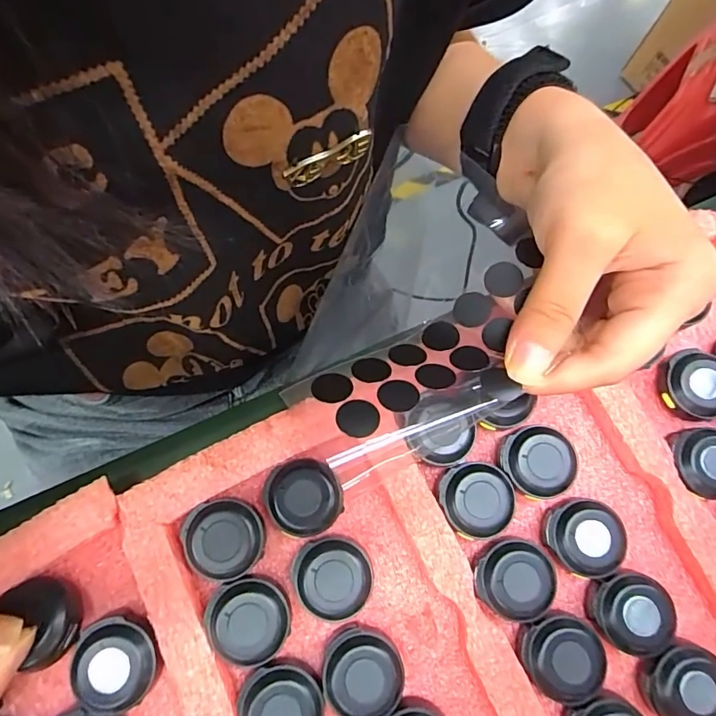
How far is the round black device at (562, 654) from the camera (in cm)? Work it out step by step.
Endpoints: (563, 613), (563, 705)
True span: about 3.4 cm
Span in pixels = 705 - 613 = 92 px
Focal length: about 480 px
Depth = focal length * true span / span in pixels = 480 * 3.4 / 92 = 17.7 cm
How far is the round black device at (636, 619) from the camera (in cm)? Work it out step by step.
Endpoints: (585, 612), (675, 612)
True span: about 3.5 cm
Span in pixels = 675 - 585 = 90 px
Depth = focal length * true span / span in pixels = 480 * 3.5 / 90 = 18.7 cm
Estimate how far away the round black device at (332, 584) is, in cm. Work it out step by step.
Endpoints: (332, 537), (332, 621)
True span: about 3.2 cm
Span in pixels = 621 - 537 = 84 px
Depth = focal length * true span / span in pixels = 480 * 3.2 / 84 = 18.3 cm
